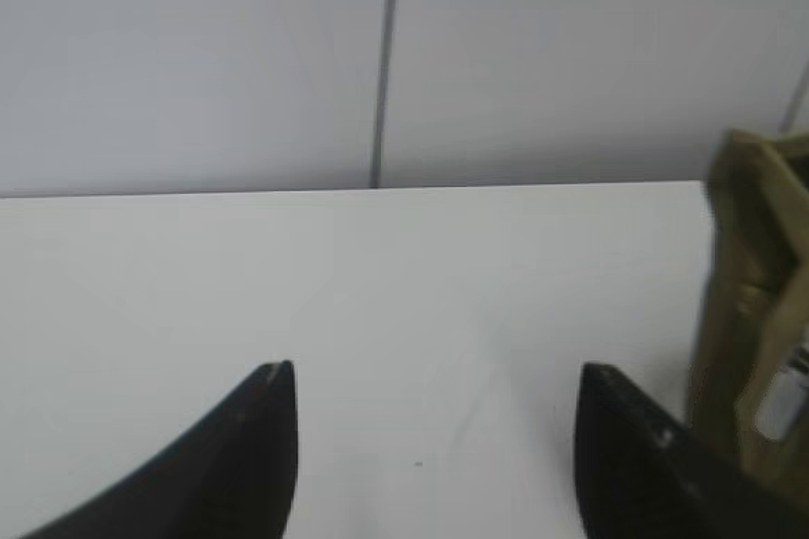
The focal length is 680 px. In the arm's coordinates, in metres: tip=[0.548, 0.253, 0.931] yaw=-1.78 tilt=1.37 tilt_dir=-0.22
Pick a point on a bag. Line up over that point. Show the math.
Bag: pixel (777, 377)
Where the gripper would land: below the picture
Error right in the picture ≈ 0.098 m
Error up in the picture ≈ 0.055 m
Picture right, in the arm's axes = (cos(yaw), sin(yaw)) = (cos(-1.78), sin(-1.78)) = (-0.208, -0.978)
Picture up, in the arm's axes = (-sin(yaw), cos(yaw)) = (0.978, -0.208)
Move = error right · picture right + error up · picture up = 0.098 · (-0.208, -0.978) + 0.055 · (0.978, -0.208) = (0.033, -0.107) m
Target = tip + move = (0.548, 0.253) + (0.033, -0.107) = (0.581, 0.146) m
Distance to move = √(0.033² + (-0.107)²) = 0.112 m
Lined up before moving (within 0.02 m)? 0.112 ≥ 0.02, so no
